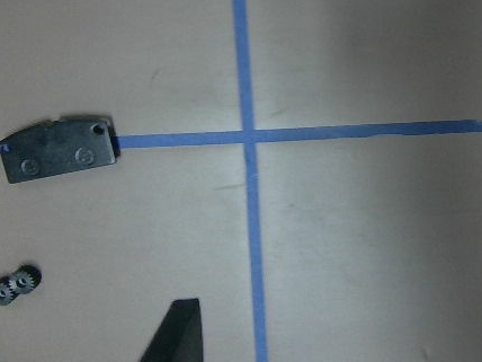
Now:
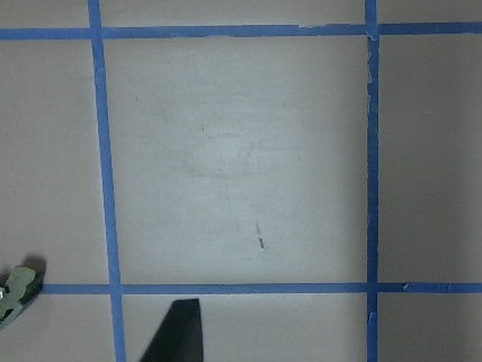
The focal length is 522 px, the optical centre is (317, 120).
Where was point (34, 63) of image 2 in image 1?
[180, 171]
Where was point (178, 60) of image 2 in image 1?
[342, 163]
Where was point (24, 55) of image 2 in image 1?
[169, 163]
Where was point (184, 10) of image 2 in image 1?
[349, 110]
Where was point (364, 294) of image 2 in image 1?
out of view
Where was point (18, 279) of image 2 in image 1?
out of view
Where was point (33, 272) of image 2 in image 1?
out of view
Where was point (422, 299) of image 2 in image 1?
out of view
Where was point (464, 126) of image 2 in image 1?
out of view
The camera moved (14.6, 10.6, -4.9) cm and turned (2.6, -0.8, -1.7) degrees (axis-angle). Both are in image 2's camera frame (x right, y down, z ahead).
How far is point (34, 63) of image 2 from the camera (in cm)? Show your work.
In image 1: (180, 171)
Lens distortion: small
Corrected for the turn = (180, 171) rotated by (-2.6, 0.8, 1.7) degrees = (185, 191)
Disparity in x = 185 - 34 = 151 px
Pixels from centre = 185 - 317 = -132 px
Depth = (focal length × move right - pixels from centre × move ahead) / disparity = (522 × 14.6 - (-132) × (-4.9)) / 151 = (7621.2 - 646.8) / 151 = 6974.4 / 151 = 46.2 cm
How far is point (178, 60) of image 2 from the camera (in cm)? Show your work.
In image 1: (342, 163)
Lens distortion: small
Corrected for the turn = (342, 163) rotated by (-2.6, 0.8, 1.7) degrees = (348, 188)
Disparity in x = 348 - 178 = 170 px
Pixels from centre = 348 - 317 = 31 px
Depth = (focal length × move right - pixels from centre × move ahead) / disparity = (522 × 14.6 - 31 × (-4.9)) / 170 = (7621.2 - (-151.9)) / 170 = 7773.1 / 170 = 45.7 cm
